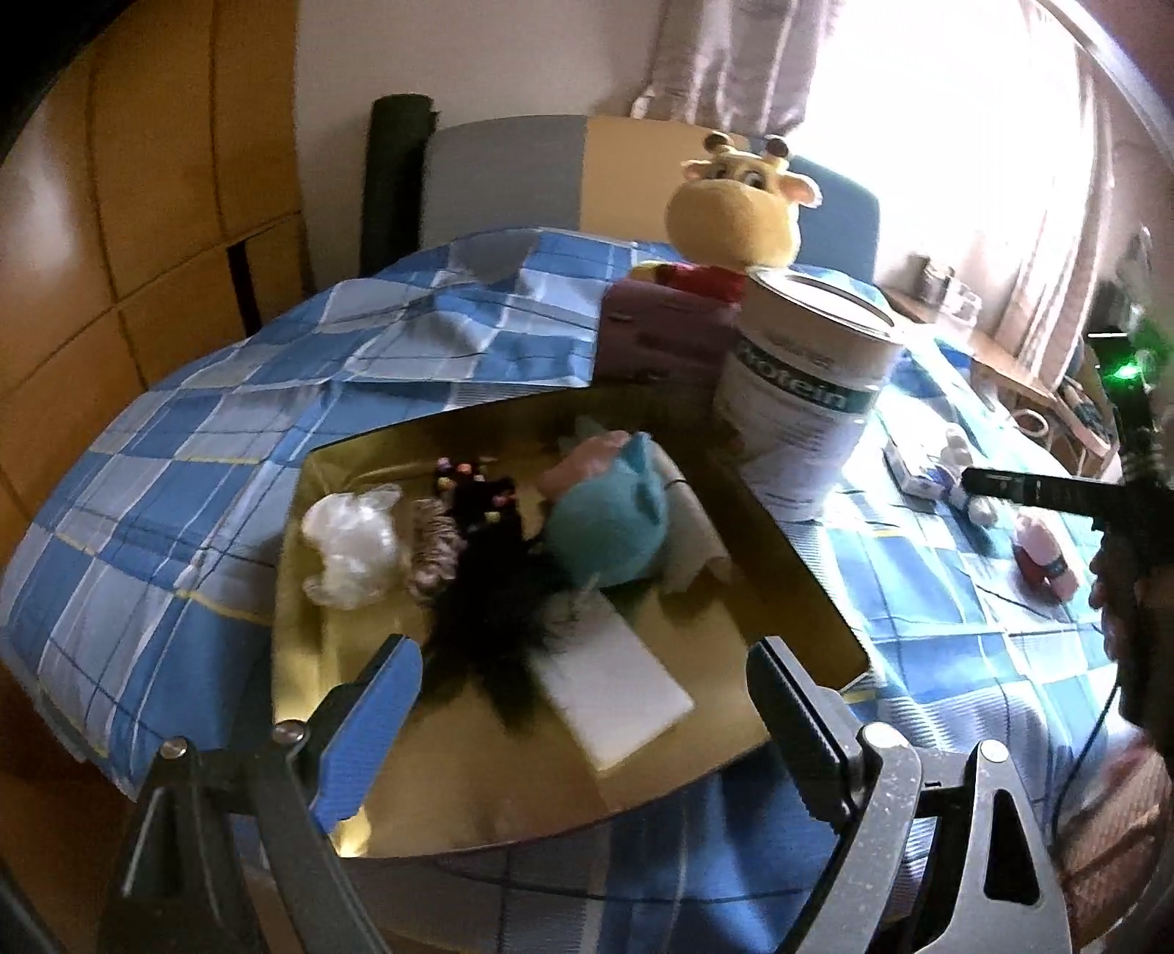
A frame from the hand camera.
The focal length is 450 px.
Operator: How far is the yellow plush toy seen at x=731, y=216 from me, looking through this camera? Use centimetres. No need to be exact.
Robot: 26 cm.
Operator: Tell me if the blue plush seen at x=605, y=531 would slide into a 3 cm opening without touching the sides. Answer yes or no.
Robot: No.
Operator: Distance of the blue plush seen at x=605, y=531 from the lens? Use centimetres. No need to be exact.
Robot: 22 cm.
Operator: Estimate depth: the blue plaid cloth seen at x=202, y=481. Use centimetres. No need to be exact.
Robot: 33 cm.
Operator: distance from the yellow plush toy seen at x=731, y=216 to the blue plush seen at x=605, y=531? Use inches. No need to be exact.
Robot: 10 in.
